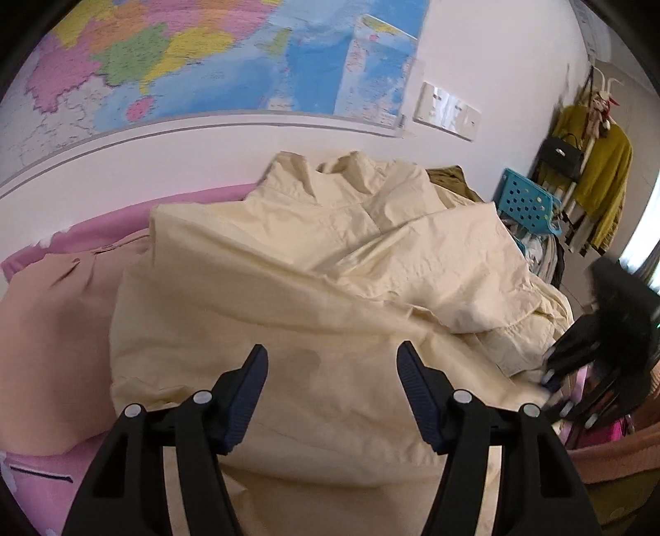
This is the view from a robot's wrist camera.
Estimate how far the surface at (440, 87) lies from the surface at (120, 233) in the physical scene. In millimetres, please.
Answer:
595 millimetres
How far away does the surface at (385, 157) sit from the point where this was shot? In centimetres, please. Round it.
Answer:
43 centimetres
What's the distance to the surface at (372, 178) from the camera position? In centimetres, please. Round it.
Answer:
35 centimetres
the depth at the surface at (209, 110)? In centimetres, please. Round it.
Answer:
23 centimetres
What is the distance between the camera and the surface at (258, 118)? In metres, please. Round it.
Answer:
0.27 metres
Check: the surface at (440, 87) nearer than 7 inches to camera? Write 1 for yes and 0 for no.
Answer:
0
